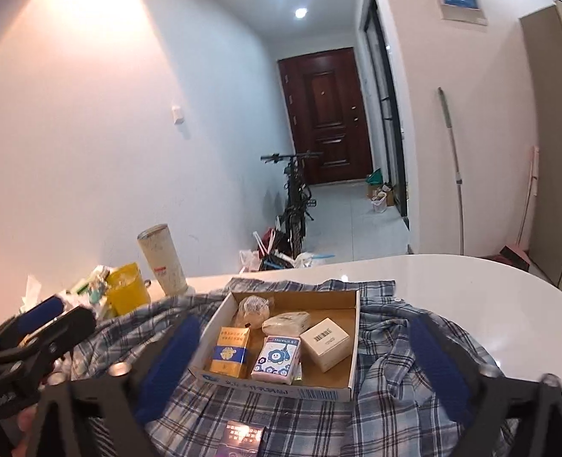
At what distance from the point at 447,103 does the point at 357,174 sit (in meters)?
2.948

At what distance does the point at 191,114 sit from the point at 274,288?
133.3cm

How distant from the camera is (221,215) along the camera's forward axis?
1.735 m

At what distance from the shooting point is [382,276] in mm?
503

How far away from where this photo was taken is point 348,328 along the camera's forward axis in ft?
1.245

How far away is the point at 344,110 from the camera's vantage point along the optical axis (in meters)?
3.718

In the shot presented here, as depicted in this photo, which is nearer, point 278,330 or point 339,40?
point 278,330

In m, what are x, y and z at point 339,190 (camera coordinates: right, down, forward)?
(0.859, -0.563, 3.768)

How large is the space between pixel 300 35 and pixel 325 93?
3.416 feet

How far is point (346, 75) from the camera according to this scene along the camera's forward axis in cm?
347.7

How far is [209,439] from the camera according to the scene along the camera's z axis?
244 millimetres

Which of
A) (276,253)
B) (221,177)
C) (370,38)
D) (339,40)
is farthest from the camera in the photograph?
(339,40)

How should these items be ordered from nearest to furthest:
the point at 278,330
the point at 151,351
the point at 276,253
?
1. the point at 151,351
2. the point at 278,330
3. the point at 276,253

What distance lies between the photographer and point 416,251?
160.2cm

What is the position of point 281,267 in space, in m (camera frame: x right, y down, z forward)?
(0.002, 0.243, 1.639)

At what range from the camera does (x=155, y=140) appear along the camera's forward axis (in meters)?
1.128

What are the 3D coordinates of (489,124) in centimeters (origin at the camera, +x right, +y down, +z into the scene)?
(122.0, -64.4, 109.0)

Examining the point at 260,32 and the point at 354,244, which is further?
the point at 260,32

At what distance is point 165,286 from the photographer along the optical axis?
22.99 inches

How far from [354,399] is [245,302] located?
9.10 inches

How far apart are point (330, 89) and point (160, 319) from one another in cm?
407.0

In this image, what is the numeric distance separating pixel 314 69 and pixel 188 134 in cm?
306.3

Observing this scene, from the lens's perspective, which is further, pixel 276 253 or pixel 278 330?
pixel 276 253
